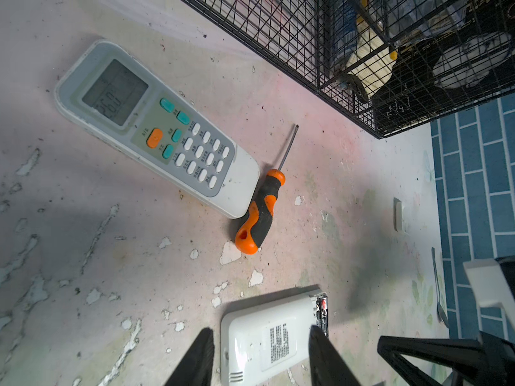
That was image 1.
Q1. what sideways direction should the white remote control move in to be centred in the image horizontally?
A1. Right

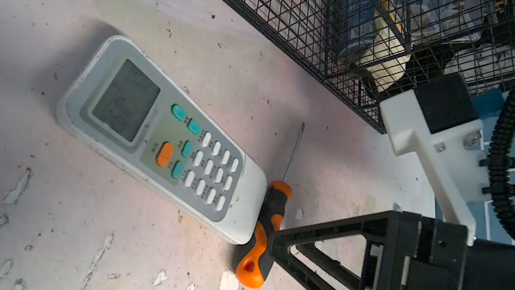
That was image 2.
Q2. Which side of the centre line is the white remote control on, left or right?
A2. Left

